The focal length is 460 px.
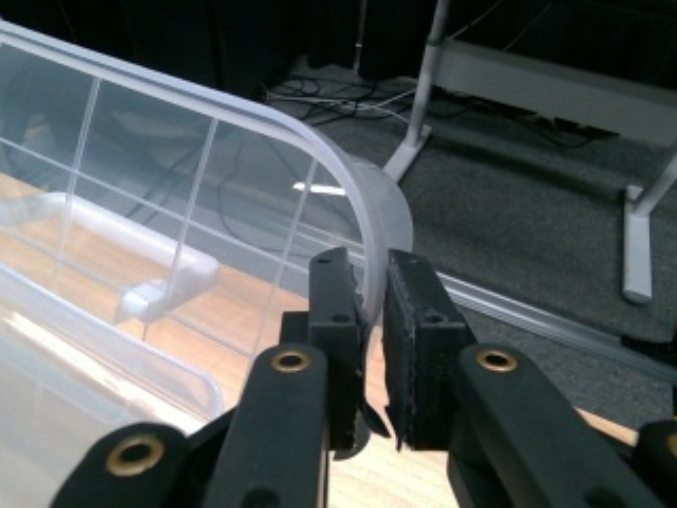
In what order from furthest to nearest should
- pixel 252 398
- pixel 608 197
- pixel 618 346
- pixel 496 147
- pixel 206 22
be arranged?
pixel 496 147 → pixel 608 197 → pixel 206 22 → pixel 618 346 → pixel 252 398

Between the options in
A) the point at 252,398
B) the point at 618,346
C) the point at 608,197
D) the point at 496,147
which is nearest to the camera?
the point at 252,398

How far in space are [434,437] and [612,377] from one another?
123.4 cm

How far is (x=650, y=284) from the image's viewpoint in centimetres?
128.4

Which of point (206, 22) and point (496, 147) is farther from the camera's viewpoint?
point (496, 147)

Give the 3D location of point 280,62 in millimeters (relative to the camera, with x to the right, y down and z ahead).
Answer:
(-226, -742, 1774)

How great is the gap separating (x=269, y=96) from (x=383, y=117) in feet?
1.485

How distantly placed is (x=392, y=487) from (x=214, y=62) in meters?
1.380

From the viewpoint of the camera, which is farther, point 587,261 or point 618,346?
point 587,261

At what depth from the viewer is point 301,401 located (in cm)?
6.1

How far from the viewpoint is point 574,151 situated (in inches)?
66.22

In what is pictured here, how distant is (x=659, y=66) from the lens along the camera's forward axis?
55.72 inches

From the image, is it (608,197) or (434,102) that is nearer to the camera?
(608,197)

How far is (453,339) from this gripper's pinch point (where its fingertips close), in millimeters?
38

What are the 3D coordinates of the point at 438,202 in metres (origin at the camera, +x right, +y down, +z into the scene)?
(0.316, -0.163, 1.458)

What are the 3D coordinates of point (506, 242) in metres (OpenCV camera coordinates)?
(0.495, -0.034, 1.362)

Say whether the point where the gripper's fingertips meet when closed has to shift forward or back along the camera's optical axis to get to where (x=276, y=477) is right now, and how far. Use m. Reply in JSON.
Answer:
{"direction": "back", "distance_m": 0.063}

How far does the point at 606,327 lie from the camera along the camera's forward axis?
118.9 centimetres

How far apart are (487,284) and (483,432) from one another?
1253mm

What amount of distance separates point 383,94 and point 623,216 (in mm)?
967

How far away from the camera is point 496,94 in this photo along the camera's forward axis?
1.413m

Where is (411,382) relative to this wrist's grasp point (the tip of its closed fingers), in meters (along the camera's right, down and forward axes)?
(0.006, 0.015, -0.033)

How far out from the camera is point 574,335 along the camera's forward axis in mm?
1168

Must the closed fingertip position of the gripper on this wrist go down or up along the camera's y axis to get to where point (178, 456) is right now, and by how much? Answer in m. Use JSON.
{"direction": "down", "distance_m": 0.017}

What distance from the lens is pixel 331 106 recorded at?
1765 mm

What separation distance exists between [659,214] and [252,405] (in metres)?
1.762

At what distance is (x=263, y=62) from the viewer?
5.415 ft
